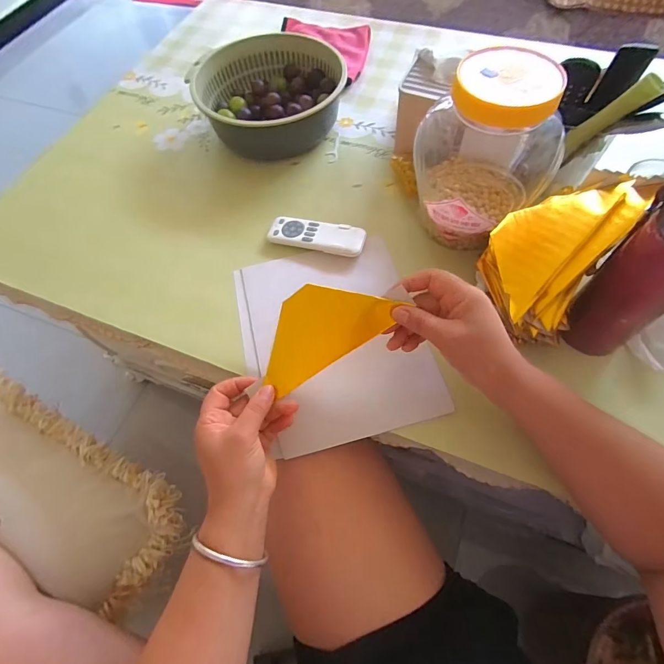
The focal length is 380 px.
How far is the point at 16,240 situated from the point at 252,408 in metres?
0.424

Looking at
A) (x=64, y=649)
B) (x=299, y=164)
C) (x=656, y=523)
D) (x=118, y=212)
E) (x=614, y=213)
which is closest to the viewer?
(x=656, y=523)

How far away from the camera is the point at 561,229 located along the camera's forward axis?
0.377 metres

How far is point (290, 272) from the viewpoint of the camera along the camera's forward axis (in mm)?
492

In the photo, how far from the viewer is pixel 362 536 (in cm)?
39.3

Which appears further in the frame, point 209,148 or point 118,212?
point 209,148

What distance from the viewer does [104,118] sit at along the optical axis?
65.3 cm

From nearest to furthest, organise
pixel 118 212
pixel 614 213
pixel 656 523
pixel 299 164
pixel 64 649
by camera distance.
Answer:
pixel 656 523, pixel 614 213, pixel 64 649, pixel 118 212, pixel 299 164

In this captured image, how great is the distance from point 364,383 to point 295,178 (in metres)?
0.339

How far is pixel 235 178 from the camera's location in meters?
0.584

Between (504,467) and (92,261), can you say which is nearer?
(504,467)

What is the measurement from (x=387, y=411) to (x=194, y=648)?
263 mm

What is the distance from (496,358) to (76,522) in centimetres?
57.1

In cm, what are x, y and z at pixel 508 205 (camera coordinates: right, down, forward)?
(21.5, -15.4, 46.5)

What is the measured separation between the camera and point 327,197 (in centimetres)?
55.6

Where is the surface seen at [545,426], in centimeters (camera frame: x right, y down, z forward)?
(17.9, 7.9, 32.1)

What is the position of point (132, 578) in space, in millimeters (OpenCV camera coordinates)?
(-265, 327, 508)

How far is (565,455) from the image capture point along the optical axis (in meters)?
0.318

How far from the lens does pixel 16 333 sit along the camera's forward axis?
1.239m

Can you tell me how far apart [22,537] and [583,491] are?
2.132 feet

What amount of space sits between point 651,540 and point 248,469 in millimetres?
317

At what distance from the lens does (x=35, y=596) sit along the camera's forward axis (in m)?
0.438
